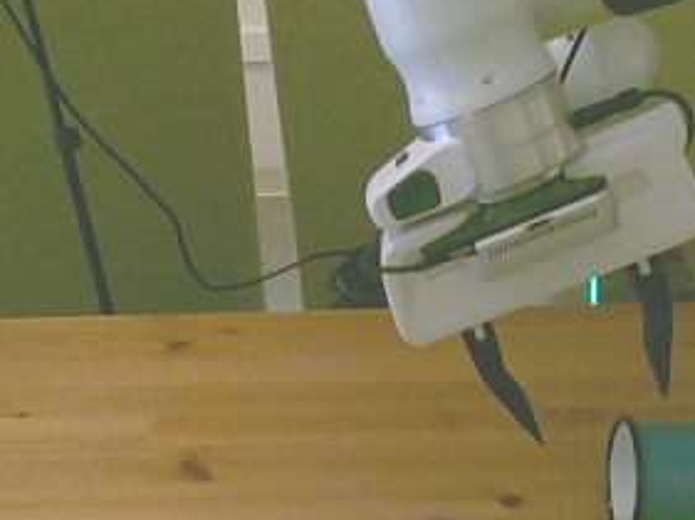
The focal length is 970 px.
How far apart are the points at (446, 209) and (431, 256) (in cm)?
3.4
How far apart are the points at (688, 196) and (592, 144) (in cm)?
6.6
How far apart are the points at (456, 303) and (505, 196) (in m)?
0.074
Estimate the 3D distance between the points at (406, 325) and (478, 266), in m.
0.057
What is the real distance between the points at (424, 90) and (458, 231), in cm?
8.5
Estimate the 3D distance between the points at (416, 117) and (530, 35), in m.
0.076
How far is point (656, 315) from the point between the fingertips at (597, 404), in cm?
7.4
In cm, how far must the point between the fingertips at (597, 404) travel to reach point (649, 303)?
7.9
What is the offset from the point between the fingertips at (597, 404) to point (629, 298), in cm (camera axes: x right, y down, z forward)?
1.1, -6.7, -4.2
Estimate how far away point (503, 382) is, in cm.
62.5
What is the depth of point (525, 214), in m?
0.576
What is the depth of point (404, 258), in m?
0.580
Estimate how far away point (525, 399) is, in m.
0.630
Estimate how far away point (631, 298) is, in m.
0.603
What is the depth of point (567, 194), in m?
0.571
